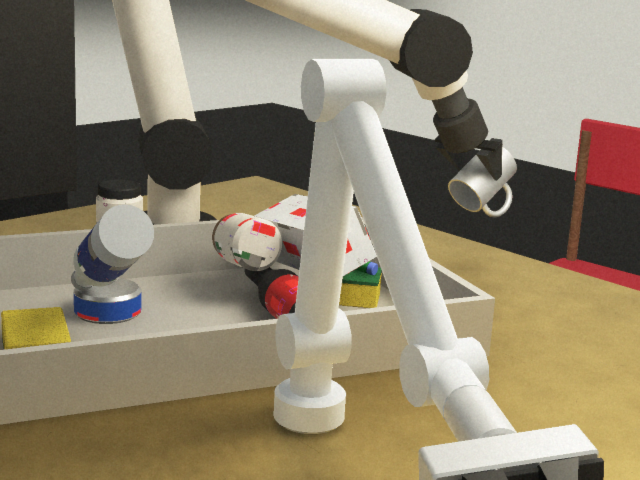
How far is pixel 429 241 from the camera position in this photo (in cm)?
176.7

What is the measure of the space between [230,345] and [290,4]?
0.61m

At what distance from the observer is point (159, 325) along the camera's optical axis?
4.421 ft

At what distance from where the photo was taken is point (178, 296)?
145.0 centimetres

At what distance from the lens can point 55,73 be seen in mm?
1540

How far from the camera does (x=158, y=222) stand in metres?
1.66

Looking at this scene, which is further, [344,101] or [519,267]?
[519,267]

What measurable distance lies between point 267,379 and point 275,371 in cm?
1.2

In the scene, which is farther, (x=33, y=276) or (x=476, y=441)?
(x=33, y=276)

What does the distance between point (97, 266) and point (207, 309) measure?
9.61 inches

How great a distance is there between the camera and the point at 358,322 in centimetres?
122.2

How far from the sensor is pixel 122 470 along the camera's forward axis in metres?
1.01

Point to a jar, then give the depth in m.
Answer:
[247,241], 1.391 m

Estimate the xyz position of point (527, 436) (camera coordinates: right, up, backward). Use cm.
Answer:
(15.9, -15.0, -82.3)

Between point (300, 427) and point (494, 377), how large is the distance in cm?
27.9

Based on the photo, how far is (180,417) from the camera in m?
1.12

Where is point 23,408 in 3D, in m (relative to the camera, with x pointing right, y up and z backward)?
(-0.299, -0.170, -1.086)

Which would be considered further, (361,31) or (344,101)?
(361,31)

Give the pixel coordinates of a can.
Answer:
[109, 302]
